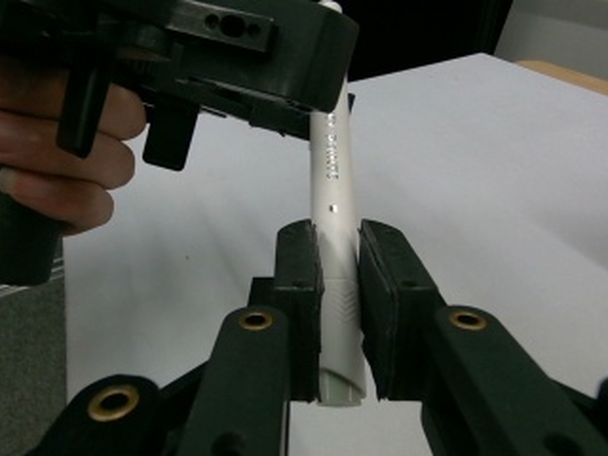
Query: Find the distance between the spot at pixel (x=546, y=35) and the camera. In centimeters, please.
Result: ~116.6 centimeters.
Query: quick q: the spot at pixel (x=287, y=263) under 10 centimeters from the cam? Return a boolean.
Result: True
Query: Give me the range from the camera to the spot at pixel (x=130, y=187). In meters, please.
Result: ~0.320 meters.
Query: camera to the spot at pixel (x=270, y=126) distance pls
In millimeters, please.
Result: ~177 millimeters.
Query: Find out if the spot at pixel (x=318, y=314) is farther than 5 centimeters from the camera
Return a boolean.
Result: True
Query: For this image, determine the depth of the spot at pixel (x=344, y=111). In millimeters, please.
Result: ~118 millimeters.
